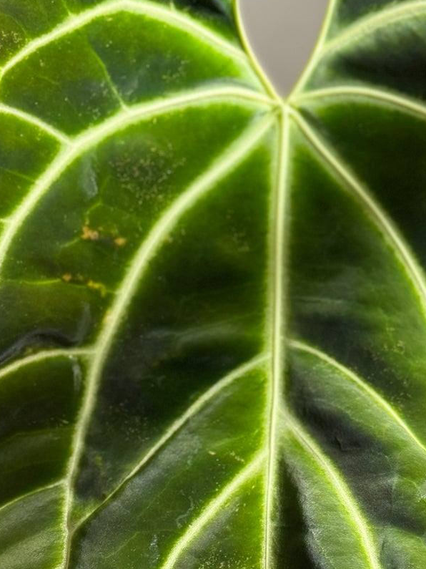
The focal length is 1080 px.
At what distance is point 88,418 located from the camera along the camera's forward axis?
0.38 m

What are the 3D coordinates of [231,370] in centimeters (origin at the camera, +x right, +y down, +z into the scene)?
(1, 3, 39)

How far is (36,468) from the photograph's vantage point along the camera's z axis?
1.23ft

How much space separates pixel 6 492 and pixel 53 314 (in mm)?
64

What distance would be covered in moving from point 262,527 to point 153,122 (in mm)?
151

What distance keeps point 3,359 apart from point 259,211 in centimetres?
11

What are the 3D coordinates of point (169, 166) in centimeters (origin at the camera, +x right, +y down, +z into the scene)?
(-2, -4, 40)

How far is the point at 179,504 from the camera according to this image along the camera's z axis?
37cm

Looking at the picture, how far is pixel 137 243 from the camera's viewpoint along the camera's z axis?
39 cm

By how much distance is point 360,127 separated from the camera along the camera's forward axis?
1.36 feet

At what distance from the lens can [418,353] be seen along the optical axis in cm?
39

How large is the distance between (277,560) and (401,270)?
0.38 ft

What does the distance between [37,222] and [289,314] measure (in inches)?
3.8

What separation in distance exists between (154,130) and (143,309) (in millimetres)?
66

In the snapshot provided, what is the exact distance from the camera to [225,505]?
1.23 feet

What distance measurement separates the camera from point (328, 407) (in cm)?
38

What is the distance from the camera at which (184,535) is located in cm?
37

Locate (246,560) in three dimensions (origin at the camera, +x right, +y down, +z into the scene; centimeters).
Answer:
(1, 9, 37)
